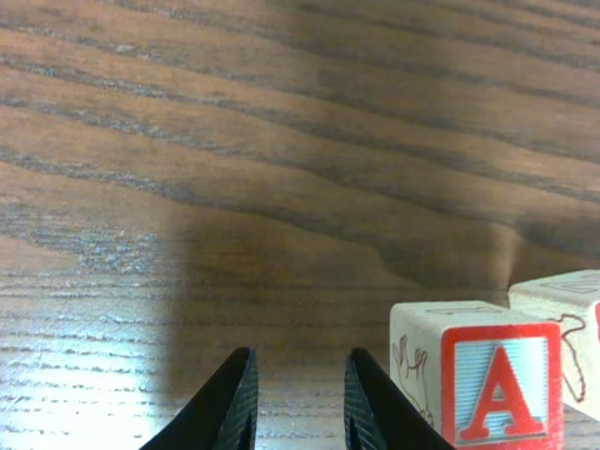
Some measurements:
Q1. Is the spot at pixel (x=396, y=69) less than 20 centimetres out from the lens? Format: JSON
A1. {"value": true}

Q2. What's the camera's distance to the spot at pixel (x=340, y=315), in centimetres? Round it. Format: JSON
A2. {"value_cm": 11}

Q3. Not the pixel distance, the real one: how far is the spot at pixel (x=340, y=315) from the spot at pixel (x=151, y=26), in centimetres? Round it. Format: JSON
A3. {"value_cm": 9}

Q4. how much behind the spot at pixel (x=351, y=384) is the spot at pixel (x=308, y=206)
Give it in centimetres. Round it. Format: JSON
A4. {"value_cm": 3}

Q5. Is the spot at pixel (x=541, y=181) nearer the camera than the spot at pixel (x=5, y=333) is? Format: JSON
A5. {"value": false}

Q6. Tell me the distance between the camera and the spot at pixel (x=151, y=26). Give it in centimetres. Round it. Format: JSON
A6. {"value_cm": 11}

